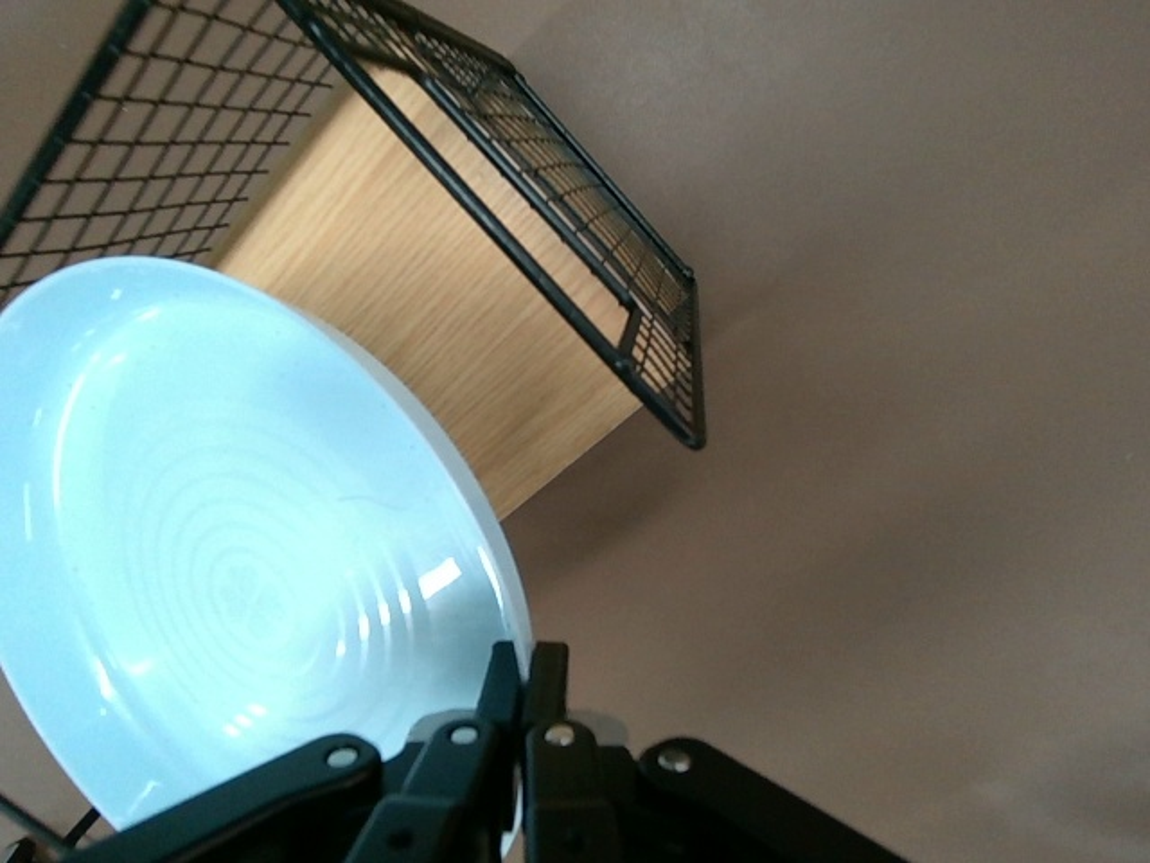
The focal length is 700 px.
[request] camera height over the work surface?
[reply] The camera is at 40.3 centimetres.
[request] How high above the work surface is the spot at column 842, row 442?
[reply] It's 0.0 centimetres up.
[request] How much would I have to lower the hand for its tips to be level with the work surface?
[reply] The tips are 27.6 centimetres up.
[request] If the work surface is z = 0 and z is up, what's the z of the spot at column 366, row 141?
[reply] It's 15.3 centimetres up.
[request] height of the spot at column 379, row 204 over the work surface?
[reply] Its height is 15.2 centimetres.
